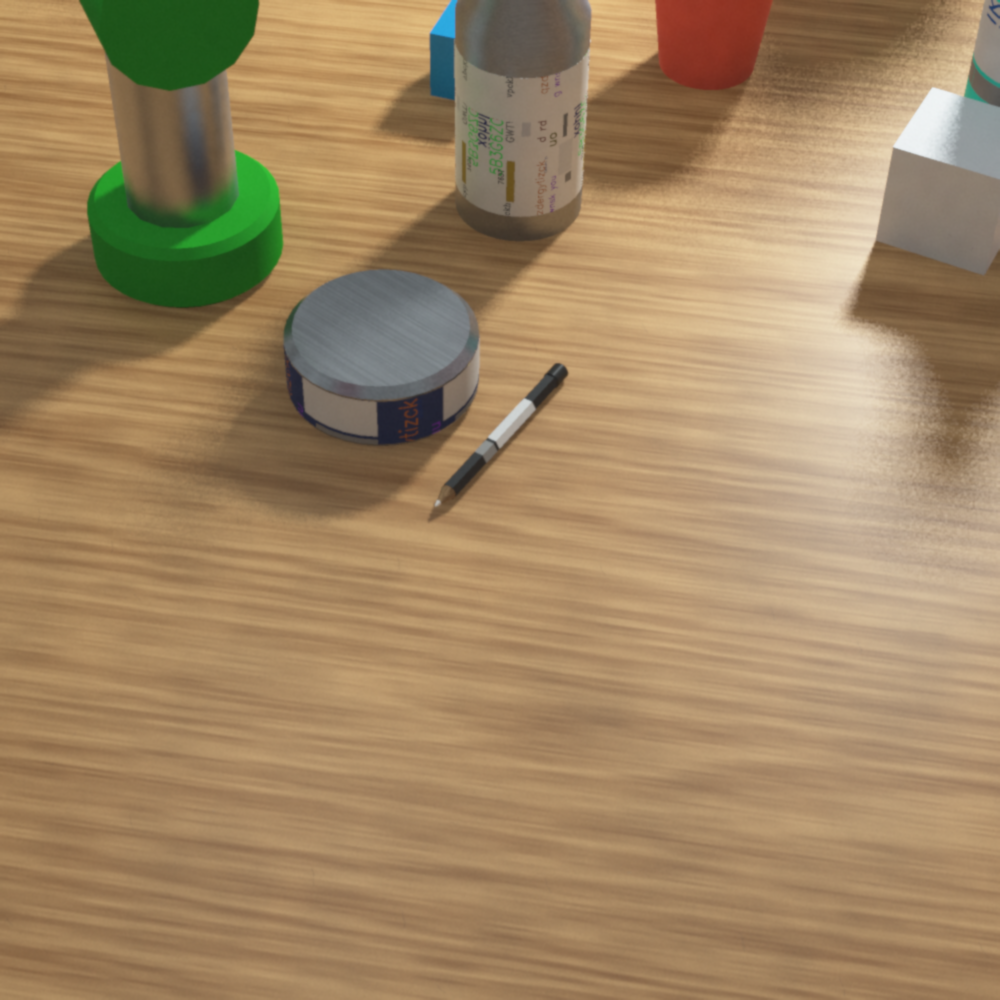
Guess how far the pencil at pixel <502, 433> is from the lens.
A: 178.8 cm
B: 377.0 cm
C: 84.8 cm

C

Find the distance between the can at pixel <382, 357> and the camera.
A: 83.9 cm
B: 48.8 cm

A

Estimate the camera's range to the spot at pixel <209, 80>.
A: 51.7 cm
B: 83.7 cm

B

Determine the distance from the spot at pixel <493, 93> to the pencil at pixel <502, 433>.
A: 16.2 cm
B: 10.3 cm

A

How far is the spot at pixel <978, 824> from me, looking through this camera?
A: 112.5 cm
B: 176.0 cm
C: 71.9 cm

C

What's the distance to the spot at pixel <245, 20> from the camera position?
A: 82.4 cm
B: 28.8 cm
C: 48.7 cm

A

